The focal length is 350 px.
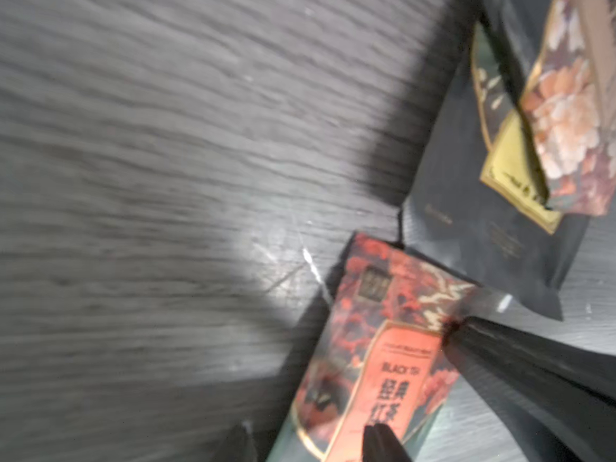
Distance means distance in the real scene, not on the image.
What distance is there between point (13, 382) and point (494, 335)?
0.12 m

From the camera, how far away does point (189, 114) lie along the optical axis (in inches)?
2.43

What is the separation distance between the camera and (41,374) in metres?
0.06

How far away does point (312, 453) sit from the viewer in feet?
0.32

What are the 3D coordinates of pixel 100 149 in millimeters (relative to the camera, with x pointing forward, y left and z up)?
(57, 33, 12)

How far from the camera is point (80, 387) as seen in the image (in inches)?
2.59

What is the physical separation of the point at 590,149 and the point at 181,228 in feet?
0.32

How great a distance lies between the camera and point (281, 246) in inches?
3.10

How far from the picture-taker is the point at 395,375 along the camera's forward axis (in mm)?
106

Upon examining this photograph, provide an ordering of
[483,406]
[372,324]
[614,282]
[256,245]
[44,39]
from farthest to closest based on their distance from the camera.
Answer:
1. [614,282]
2. [483,406]
3. [372,324]
4. [256,245]
5. [44,39]

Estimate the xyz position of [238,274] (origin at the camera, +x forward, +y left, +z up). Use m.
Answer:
(0.076, 0.015, -0.009)

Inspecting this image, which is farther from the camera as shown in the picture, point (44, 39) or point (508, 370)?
point (508, 370)

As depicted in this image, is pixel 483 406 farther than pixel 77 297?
Yes

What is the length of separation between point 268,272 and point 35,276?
4.2cm

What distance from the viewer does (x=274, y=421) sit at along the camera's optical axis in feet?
0.31

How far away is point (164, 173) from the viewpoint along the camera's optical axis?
0.205ft

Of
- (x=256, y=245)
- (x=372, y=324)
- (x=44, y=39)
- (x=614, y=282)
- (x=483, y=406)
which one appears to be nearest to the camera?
(x=44, y=39)

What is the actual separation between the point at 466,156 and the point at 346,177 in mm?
28

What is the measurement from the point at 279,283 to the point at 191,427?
0.04 metres

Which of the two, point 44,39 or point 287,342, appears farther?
point 287,342

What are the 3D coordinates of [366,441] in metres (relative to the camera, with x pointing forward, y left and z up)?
(0.091, -0.015, -0.052)

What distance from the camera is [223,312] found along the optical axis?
76mm

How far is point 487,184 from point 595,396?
0.06 metres
